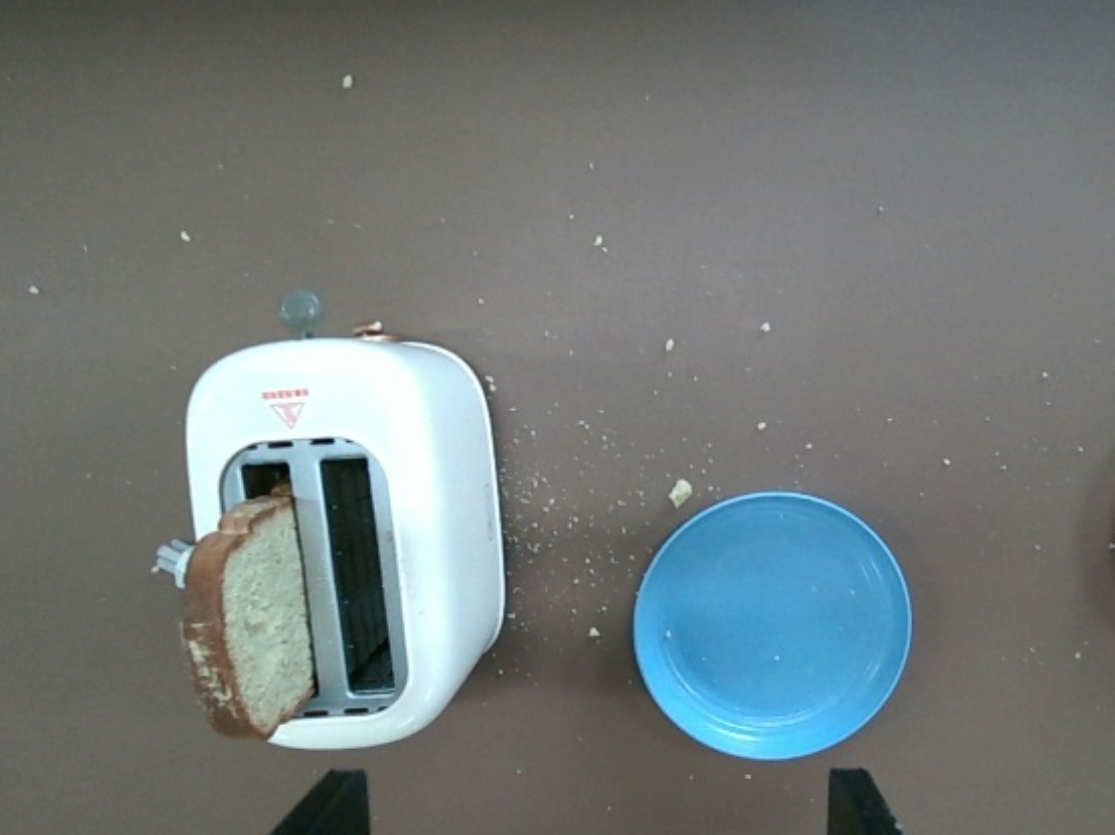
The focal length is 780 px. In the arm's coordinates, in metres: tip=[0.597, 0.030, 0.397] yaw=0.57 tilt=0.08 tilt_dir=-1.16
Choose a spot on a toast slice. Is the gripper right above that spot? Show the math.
Toast slice: pixel (248, 638)
Spot straight below the gripper: (643, 486)
Error right in the image ~ -0.176 m
Error up in the image ~ -0.034 m
Image right, in the arm's axes = (cos(yaw), sin(yaw)) = (cos(0.57), sin(0.57)) = (0.842, 0.540)
Image up, in the arm's axes = (-sin(yaw), cos(yaw)) = (-0.540, 0.842)
Move = error right * image right + error up * image up = -0.176 * (0.842, 0.540) + (-0.034) * (-0.540, 0.842) = (-0.130, -0.124) m
New position = tip + move = (0.597, 0.030) + (-0.130, -0.124) = (0.467, -0.094) m
Distance to move = sqrt((-0.130)**2 + (-0.124)**2) = 0.180 m
Lined up (within 0.02 m)? 0.180 >= 0.02, so no
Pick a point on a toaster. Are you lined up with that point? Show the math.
Toaster: pixel (373, 423)
Spot straight below the gripper: (643, 486)
Error right in the image ~ -0.133 m
Error up in the image ~ 0.059 m
Image right, in the arm's axes = (cos(yaw), sin(yaw)) = (cos(0.57), sin(0.57)) = (0.842, 0.540)
Image up, in the arm's axes = (-sin(yaw), cos(yaw)) = (-0.540, 0.842)
Move = error right * image right + error up * image up = -0.133 * (0.842, 0.540) + 0.059 * (-0.540, 0.842) = (-0.144, -0.022) m
New position = tip + move = (0.597, 0.030) + (-0.144, -0.022) = (0.453, 0.008) m
Distance to move = sqrt((-0.144)**2 + (-0.022)**2) = 0.146 m
Lined up (within 0.02 m)? 0.146 >= 0.02, so no
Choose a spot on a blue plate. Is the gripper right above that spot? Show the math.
Blue plate: pixel (771, 608)
Spot straight below the gripper: (643, 486)
Error right in the image ~ 0.092 m
Error up in the image ~ -0.091 m
Image right, in the arm's axes = (cos(yaw), sin(yaw)) = (cos(0.57), sin(0.57)) = (0.842, 0.540)
Image up, in the arm's axes = (-sin(yaw), cos(yaw)) = (-0.540, 0.842)
Move = error right * image right + error up * image up = 0.092 * (0.842, 0.540) + (-0.091) * (-0.540, 0.842) = (0.127, -0.027) m
New position = tip + move = (0.597, 0.030) + (0.127, -0.027) = (0.724, 0.003) m
Distance to move = sqrt(0.127**2 + (-0.027)**2) = 0.130 m
Lined up (within 0.02 m)? 0.130 >= 0.02, so no
